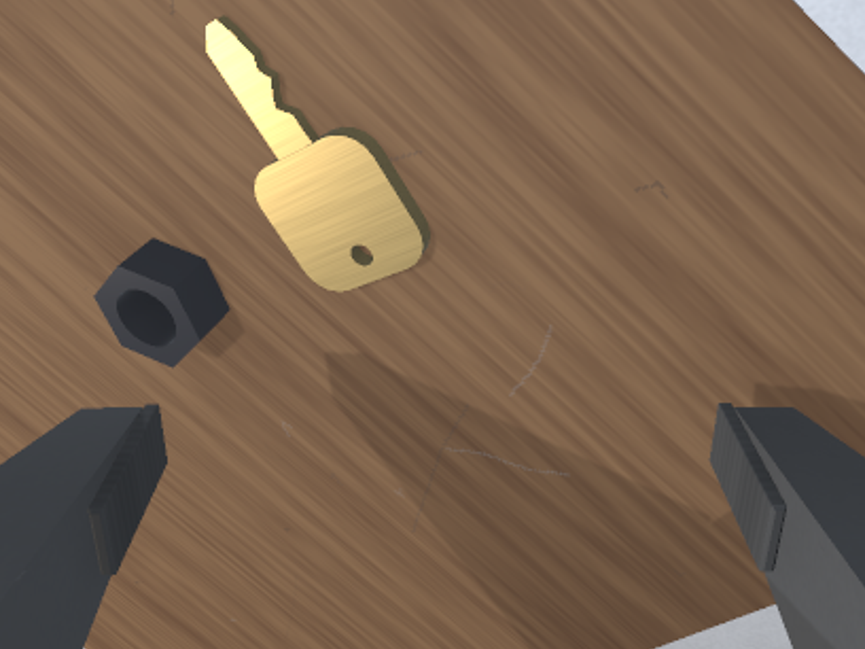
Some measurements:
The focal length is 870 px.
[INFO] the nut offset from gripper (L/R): Left 4.5 cm
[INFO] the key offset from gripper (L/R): Left 1.8 cm
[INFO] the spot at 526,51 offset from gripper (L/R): Right 1.2 cm
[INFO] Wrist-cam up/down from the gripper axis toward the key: Up
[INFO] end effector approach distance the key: 3.0 cm
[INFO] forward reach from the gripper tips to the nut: 3.7 cm
